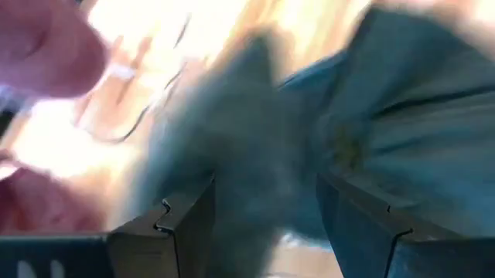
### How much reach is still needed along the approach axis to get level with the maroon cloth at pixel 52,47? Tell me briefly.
Estimated 21.9 centimetres.

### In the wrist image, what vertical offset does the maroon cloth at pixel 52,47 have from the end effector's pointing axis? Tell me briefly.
A correction of 6.0 centimetres up.

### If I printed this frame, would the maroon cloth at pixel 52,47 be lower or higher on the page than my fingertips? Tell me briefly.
The maroon cloth at pixel 52,47 is higher in the frame.

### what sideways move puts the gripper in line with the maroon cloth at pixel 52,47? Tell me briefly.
Maybe 24.7 centimetres to the left.

